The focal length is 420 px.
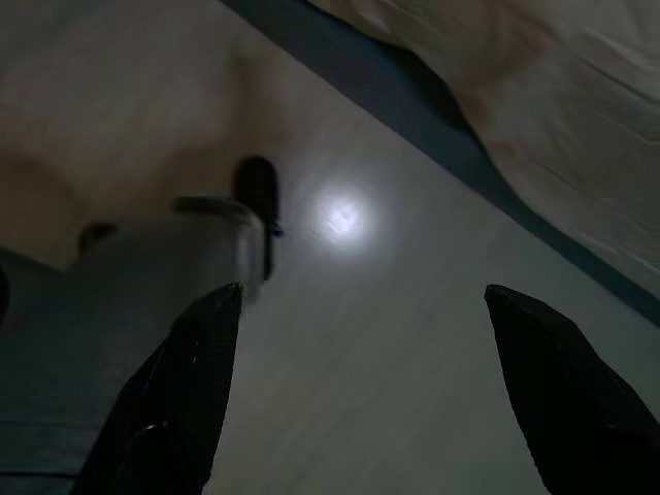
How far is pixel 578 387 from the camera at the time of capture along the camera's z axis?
7.1 cm

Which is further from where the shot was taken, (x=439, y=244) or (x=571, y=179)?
(x=439, y=244)

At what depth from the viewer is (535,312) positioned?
0.089 meters

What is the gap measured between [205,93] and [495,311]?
0.589m

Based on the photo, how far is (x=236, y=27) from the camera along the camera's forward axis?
1.929 ft

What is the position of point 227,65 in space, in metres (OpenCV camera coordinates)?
(-0.146, -0.251, 0.596)

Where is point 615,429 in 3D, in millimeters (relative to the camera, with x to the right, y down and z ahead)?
(44, 29, 64)

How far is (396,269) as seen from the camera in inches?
26.81

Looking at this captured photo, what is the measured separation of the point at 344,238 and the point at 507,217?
266 millimetres

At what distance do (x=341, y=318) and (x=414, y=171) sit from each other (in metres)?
0.263

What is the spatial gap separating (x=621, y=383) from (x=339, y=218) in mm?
593

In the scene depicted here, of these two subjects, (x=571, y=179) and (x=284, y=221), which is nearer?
(x=571, y=179)

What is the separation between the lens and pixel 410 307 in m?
0.698

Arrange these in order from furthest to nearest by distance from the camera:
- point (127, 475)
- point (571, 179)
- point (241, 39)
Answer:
1. point (241, 39)
2. point (571, 179)
3. point (127, 475)

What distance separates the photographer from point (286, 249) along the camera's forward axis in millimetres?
663

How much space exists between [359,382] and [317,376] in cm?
7.4

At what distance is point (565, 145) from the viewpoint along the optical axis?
1.182 ft

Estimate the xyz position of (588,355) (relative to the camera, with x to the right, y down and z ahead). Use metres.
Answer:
(0.048, 0.021, 0.077)

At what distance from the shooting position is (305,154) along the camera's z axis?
631 millimetres

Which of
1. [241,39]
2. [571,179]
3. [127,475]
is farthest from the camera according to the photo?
[241,39]

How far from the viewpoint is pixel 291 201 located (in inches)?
25.43

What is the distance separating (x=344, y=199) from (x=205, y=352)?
58.0 cm

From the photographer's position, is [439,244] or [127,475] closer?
[127,475]
